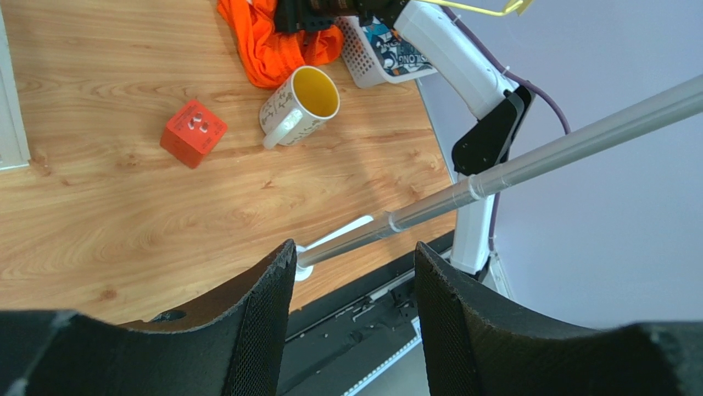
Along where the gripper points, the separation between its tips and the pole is 0.091 m.
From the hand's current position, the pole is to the right.
